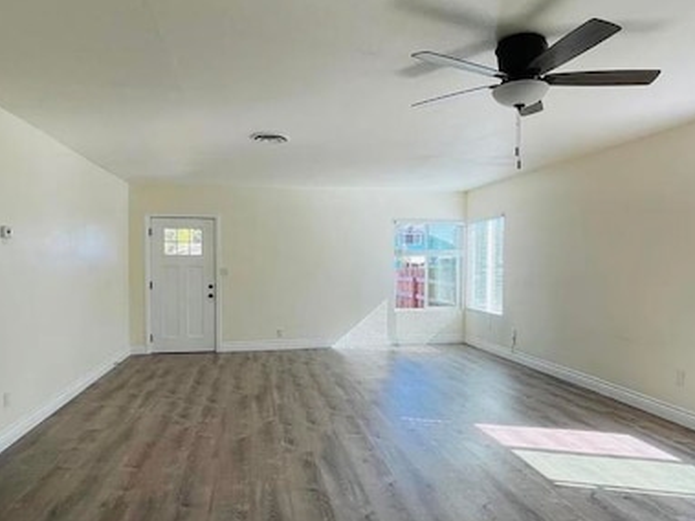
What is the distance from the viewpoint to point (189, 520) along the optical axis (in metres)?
2.65

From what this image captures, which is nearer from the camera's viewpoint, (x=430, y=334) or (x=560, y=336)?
(x=560, y=336)

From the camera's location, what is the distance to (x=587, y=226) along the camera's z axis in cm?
551

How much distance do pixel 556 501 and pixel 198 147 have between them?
4.10 m

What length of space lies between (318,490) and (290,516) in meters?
0.32

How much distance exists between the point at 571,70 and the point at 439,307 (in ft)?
18.1

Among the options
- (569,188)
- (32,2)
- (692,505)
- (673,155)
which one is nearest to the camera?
(32,2)

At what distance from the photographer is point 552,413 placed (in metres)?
4.55

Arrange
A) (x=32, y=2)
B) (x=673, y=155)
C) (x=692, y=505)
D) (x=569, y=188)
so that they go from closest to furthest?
(x=32, y=2) → (x=692, y=505) → (x=673, y=155) → (x=569, y=188)

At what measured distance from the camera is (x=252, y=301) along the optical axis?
7.66 meters

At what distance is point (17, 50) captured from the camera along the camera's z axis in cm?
281

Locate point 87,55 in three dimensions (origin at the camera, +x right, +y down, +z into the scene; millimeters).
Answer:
(-1334, -1042, 2865)

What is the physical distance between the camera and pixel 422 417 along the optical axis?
4.40 metres

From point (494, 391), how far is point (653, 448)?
1.74 meters

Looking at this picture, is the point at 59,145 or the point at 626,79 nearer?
the point at 626,79

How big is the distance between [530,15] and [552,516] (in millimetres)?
2402

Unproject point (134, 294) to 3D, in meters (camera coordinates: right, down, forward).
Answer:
(-2.87, 0.47, 7.38)

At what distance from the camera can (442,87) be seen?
339 centimetres

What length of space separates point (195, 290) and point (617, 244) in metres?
5.28

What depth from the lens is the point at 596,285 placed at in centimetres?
534

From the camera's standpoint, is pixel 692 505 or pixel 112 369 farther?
pixel 112 369

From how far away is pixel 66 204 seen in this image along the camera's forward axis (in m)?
5.04

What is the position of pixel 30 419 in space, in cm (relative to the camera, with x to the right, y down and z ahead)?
(-241, 121, 410)
